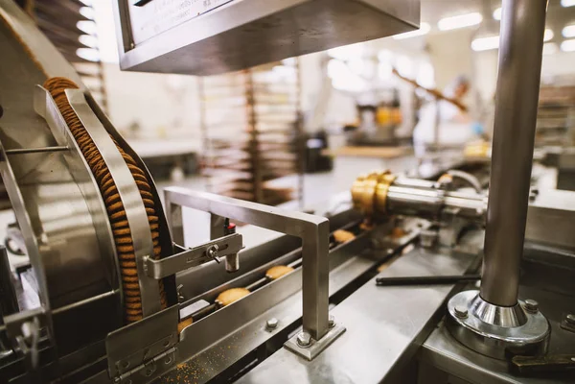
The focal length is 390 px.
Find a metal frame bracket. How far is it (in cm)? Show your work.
Pixel: (194, 256)
Edge pixels: (146, 272), (242, 241)
Size in pixels = sqrt((242 - 146)**2 + (272 - 241)**2) = 101 px
Real size ~ 14.0 cm
Distance = focal length * real size / size in pixels = 390 * 14.0 / 101 = 54.1 cm
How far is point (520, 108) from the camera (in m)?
0.586
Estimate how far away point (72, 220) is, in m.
0.550
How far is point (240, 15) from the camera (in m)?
0.557
